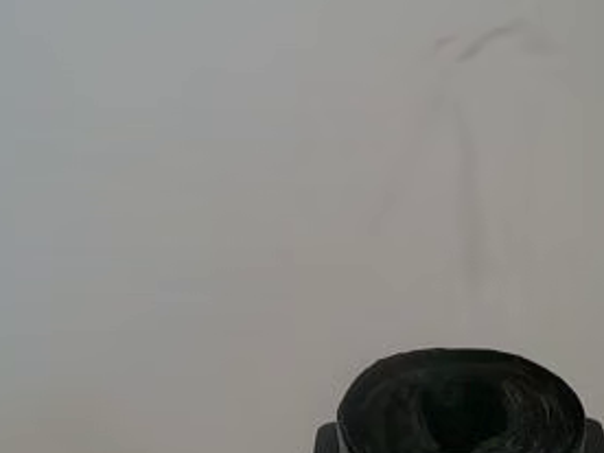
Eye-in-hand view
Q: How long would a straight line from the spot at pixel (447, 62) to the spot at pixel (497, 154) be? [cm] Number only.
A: 5.6
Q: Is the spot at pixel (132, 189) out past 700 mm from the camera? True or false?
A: false
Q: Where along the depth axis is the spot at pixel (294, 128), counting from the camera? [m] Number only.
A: 0.400
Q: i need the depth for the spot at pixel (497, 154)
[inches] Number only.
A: 18.2
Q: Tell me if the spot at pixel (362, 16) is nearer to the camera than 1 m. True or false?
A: true
